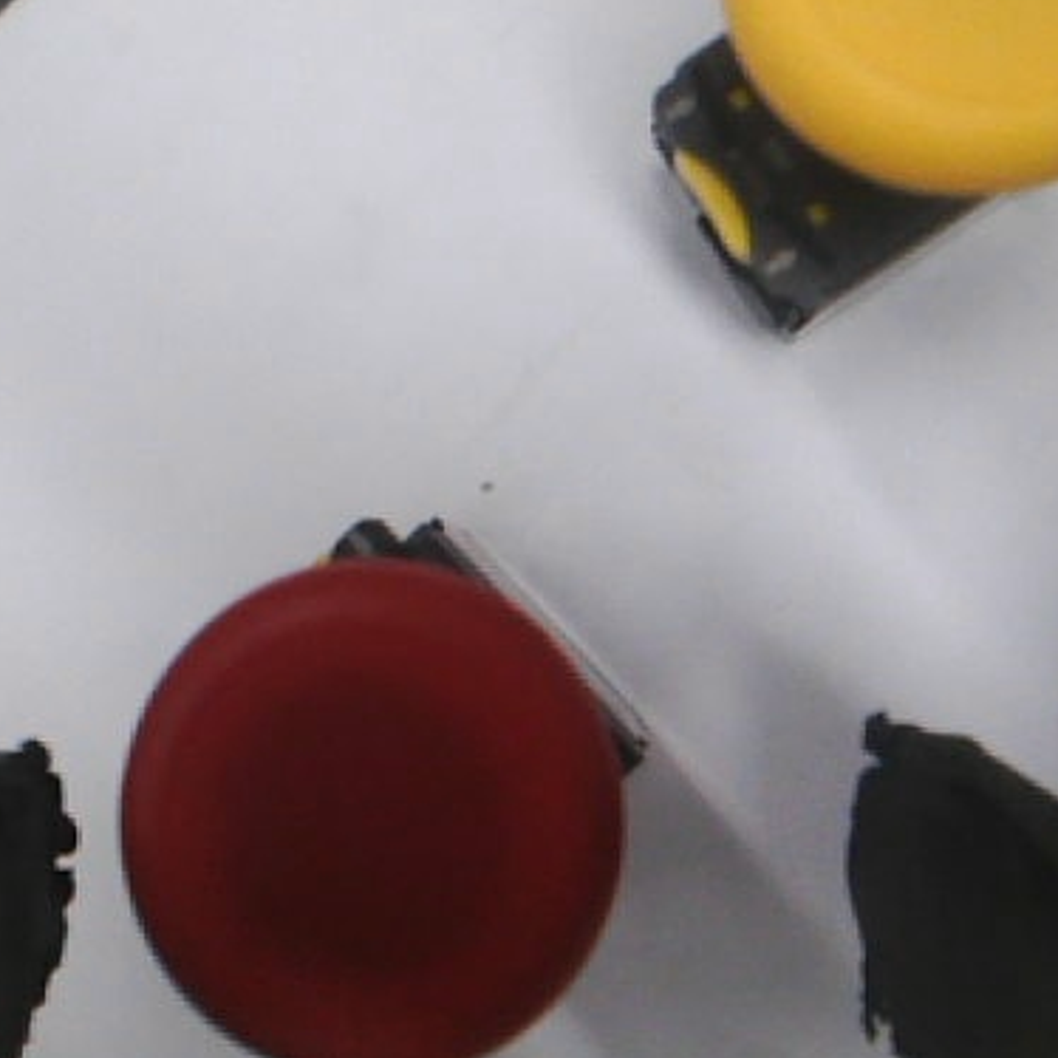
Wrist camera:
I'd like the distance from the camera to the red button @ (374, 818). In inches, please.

4.0 inches

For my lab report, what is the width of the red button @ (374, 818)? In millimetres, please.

38 millimetres

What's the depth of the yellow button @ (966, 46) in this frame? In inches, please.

3.9 inches

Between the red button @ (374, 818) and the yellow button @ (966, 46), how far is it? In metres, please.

0.070 metres

